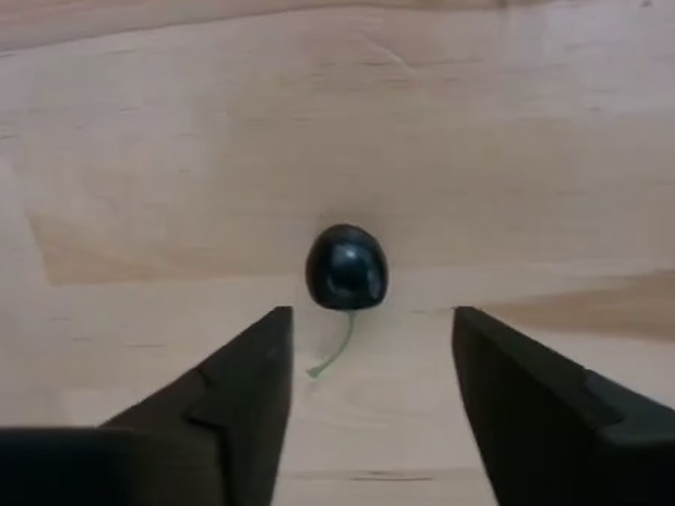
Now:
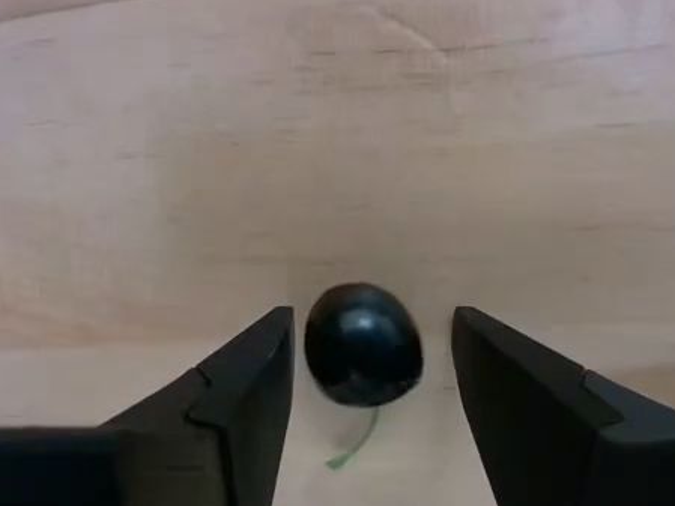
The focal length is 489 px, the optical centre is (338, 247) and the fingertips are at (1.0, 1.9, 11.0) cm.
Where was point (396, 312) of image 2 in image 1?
[373, 248]
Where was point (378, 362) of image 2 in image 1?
[358, 275]
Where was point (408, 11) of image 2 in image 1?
[387, 37]
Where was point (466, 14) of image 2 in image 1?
[427, 40]
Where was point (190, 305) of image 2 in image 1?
[222, 248]
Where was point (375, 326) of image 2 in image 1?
[357, 256]
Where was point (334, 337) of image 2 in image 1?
[326, 262]
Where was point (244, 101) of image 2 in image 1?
[269, 97]
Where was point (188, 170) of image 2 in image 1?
[225, 146]
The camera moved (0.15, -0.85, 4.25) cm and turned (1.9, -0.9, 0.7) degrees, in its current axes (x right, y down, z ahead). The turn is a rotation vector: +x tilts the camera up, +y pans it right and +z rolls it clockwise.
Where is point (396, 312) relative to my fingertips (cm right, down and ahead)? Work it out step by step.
In image 1: (373, 248)
Lens distortion: small
Corrected for the turn = (373, 248) rotated by (-1.9, 0.9, -0.7) degrees = (381, 264)
Shift in y = 264 - 312 = -48 px
Pixels from centre = 264 - 247 = 17 px
Depth = (focal length * move down - pixels from centre * move ahead) / shift = (489 * (-0.85) - 17 * 4.25) / (-48) = (-415.65 - 72.25) / (-48) = -487.9 / (-48) = 10.2 cm
Right of the camera = (x - centre x) * depth / focal length = (396 - 338) * 10.2 / 489 = 1.2 cm
Down from the camera = (y - centre y) * depth / focal length = (312 - 247) * 10.2 / 489 = 1.4 cm
From the fingertips = (right, down, depth) - fingertips = (1.2, 1.4, 10.2) - (1.0, 1.9, 11.0) = (0.2, -0.5, -0.8) cm
Would closing now pinch that exact spot? yes
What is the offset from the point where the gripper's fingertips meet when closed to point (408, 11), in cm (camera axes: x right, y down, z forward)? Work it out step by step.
In image 1: (387, 37)
Lens distortion: small
Corrected for the turn = (387, 37) rotated by (-1.9, 0.9, -0.7) degrees = (392, 55)
Shift in y = 55 - 11 = 44 px
Pixels from centre = 55 - 247 = -192 px
Depth = (focal length * move down - pixels from centre * move ahead) / shift = (489 * (-0.85) - (-192) * 4.25) / 44 = (-415.65 - (-816)) / 44 = 400.35 / 44 = 9.1 cm
Right of the camera = (x - centre x) * depth / focal length = (408 - 338) * 9.1 / 489 = 1.3 cm
Down from the camera = (y - centre y) * depth / focal length = (11 - 247) * 9.1 / 489 = -4.4 cm
From the fingertips = (right, down, depth) - fingertips = (1.3, -4.4, 9.1) - (1.0, 1.9, 11.0) = (0.3, -6.3, -1.9) cm
Would closing now pinch that exact spot? no
